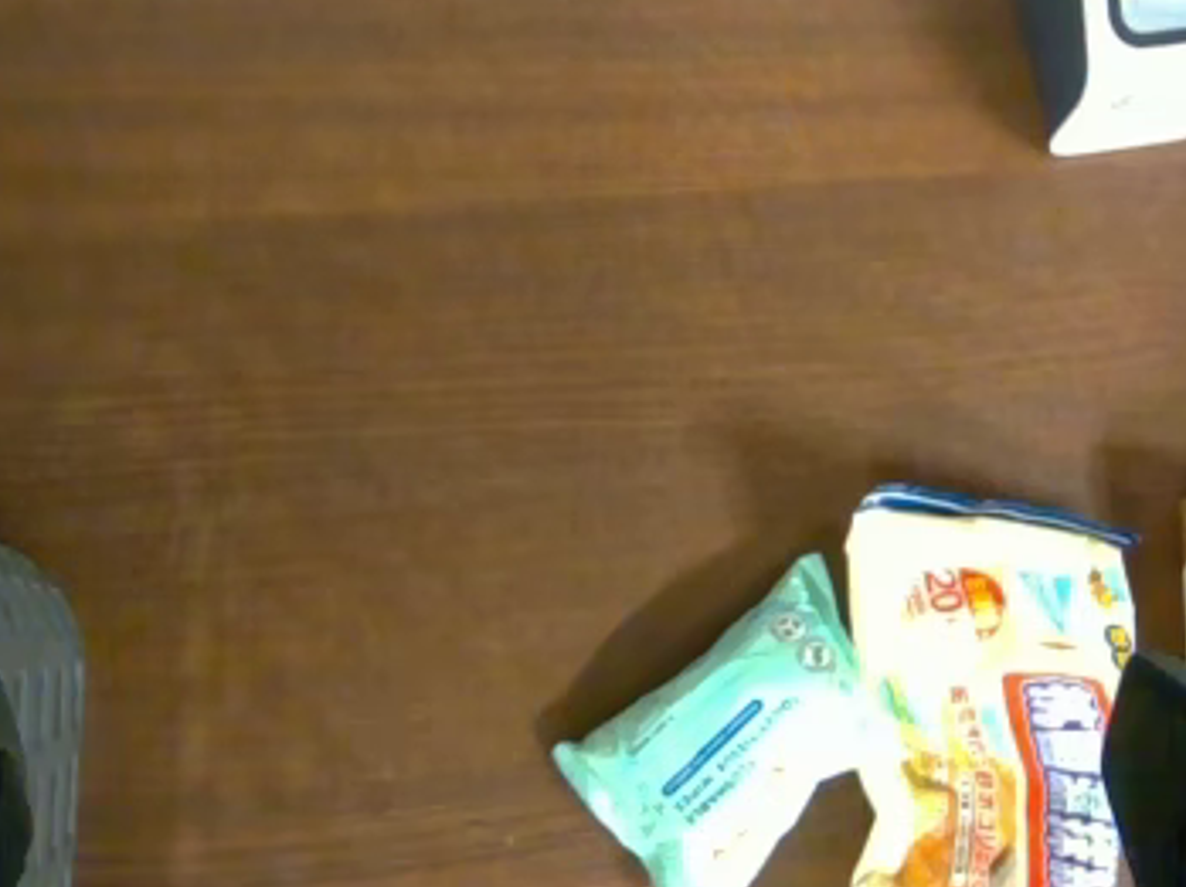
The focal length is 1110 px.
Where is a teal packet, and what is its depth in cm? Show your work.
Location: (698, 769)
Edge pixels: (625, 848), (856, 669)
Size in pixels = sqrt((856 - 625)^2 + (848 - 669)^2) = 292 px
Real size ≈ 11.1 cm
Depth = focal length * real size / size in pixels = 1110 * 11.1 / 292 = 42.2 cm
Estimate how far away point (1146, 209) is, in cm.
51.5
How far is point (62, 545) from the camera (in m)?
0.44
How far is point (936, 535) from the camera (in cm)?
42.1
